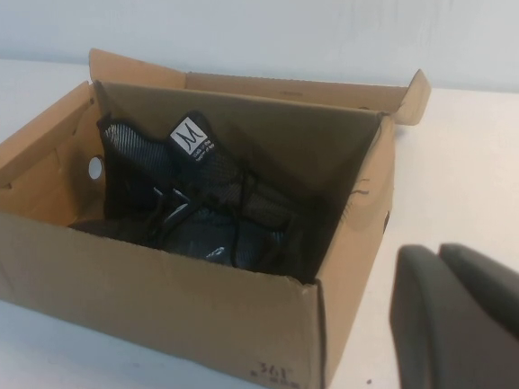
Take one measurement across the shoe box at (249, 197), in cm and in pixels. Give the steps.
Actual size ≈ 34.3 cm
Endpoints: (26, 124), (379, 241)
Size in pixels = √((379 - 26)² + (241 - 124)²) = 372 px
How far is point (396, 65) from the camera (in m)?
0.745
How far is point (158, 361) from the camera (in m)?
0.425
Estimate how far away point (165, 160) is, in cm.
51.4
